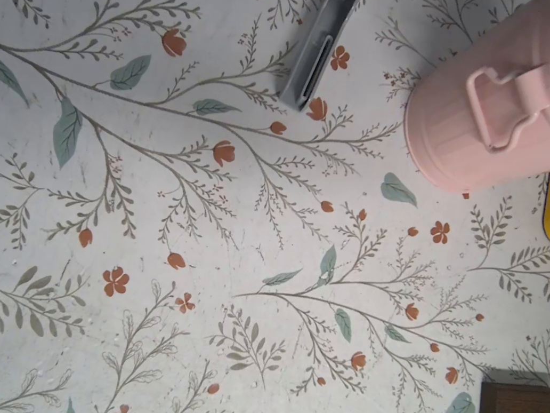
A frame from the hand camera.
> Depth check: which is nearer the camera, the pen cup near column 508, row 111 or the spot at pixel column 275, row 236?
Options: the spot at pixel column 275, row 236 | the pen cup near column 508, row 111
the pen cup near column 508, row 111
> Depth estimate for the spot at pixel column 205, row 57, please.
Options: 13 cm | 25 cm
25 cm
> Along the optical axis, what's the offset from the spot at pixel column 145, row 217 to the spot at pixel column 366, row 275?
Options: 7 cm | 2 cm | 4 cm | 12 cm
4 cm
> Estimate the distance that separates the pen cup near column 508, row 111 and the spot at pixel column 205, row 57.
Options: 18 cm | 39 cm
18 cm
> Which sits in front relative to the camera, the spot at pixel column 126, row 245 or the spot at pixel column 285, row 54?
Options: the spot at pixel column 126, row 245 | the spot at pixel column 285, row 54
the spot at pixel column 126, row 245
